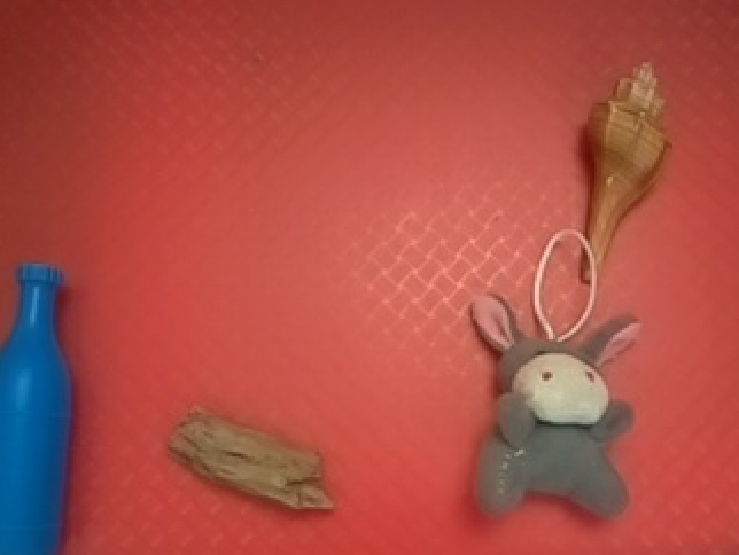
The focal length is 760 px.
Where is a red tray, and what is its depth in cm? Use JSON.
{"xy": [416, 81], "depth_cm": 32.0}
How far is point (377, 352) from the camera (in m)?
0.31
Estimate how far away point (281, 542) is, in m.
0.30
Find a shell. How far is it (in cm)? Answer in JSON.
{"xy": [627, 147], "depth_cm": 30.4}
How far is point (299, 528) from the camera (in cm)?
29.9
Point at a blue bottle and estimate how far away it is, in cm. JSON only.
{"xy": [26, 423], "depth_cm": 27.4}
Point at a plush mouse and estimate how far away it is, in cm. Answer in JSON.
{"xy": [554, 427], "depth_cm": 28.2}
